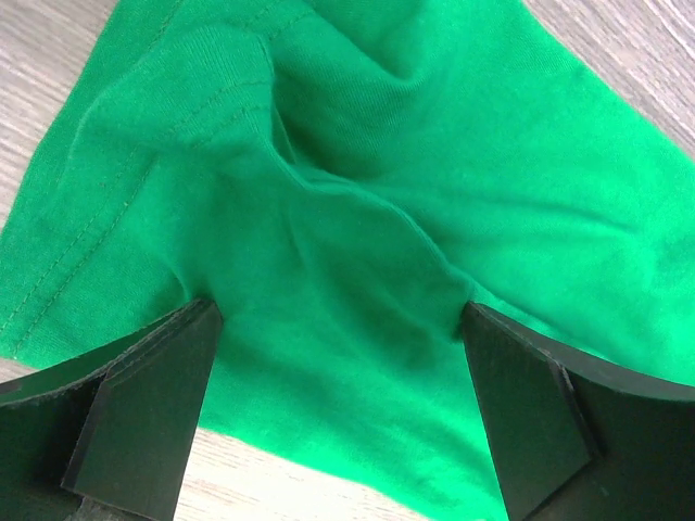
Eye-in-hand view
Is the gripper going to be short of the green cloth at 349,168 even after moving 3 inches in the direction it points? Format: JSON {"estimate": false}
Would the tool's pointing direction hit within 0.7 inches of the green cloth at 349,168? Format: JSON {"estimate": false}
